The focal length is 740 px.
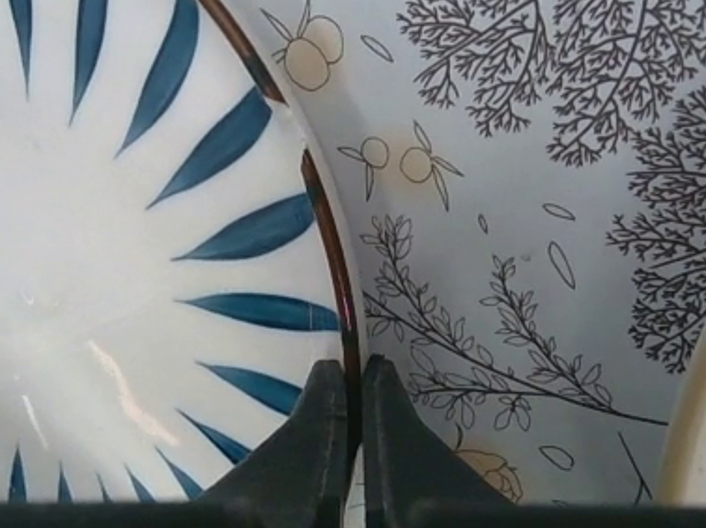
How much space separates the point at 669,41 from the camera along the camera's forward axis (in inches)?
4.52

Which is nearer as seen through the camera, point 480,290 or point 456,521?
point 456,521

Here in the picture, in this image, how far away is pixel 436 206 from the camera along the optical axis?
142 millimetres

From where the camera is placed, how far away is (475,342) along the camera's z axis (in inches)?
5.70

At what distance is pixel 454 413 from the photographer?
0.151m

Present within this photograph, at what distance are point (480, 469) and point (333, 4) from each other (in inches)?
3.86

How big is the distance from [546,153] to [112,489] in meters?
0.144

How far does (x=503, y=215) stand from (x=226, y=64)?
0.063m

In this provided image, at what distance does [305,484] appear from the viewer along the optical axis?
0.275ft

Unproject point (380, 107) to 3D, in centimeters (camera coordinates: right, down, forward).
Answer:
(0.5, -3.0, 14.2)

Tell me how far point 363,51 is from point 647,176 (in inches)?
2.24

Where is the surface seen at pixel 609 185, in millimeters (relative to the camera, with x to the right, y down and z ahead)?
(44, -13, 125)

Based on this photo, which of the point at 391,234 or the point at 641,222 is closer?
the point at 641,222

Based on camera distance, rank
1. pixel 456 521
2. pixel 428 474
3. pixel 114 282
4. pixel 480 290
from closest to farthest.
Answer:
pixel 456 521
pixel 428 474
pixel 480 290
pixel 114 282

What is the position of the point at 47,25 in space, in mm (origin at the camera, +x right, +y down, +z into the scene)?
(-69, -54, 167)

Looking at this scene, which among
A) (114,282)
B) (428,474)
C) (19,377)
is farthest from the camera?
(19,377)

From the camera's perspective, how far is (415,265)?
147 millimetres

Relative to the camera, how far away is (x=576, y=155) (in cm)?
12.6

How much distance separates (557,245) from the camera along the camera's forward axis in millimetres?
132

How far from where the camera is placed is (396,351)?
155 mm

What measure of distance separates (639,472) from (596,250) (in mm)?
43

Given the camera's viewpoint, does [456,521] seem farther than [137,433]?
No
